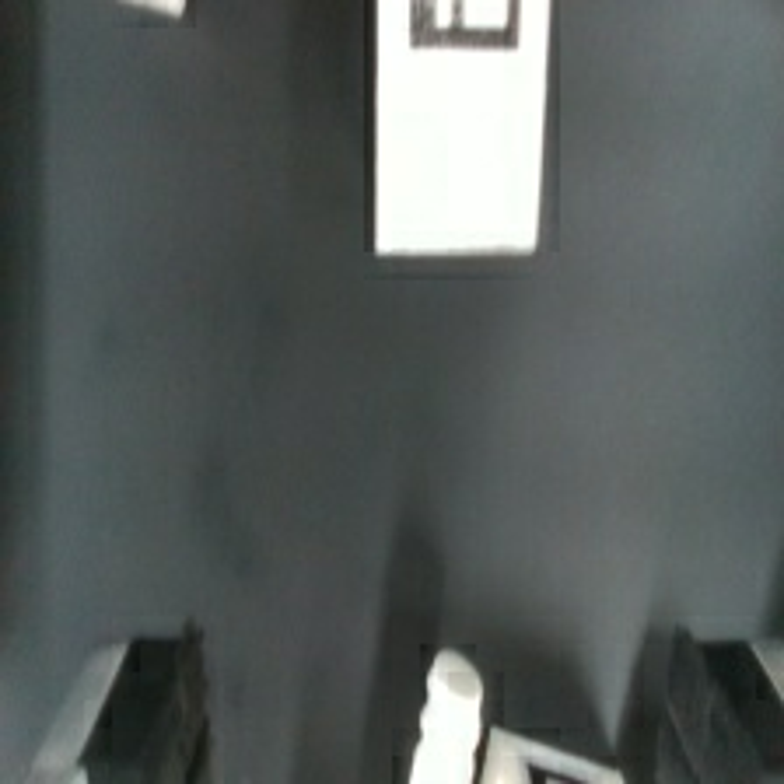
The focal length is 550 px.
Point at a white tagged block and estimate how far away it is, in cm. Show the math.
Position in the image: (460, 103)
Endpoints: (376, 127), (540, 127)
Apparent size = 540 - 376 = 164 px
Real size ≈ 3.0 cm
Depth = focal length × real size / apparent size = 550 × 3.0 / 164 = 10.1 cm
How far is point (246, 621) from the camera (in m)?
0.15
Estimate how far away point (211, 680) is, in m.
0.15
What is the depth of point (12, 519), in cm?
14.1
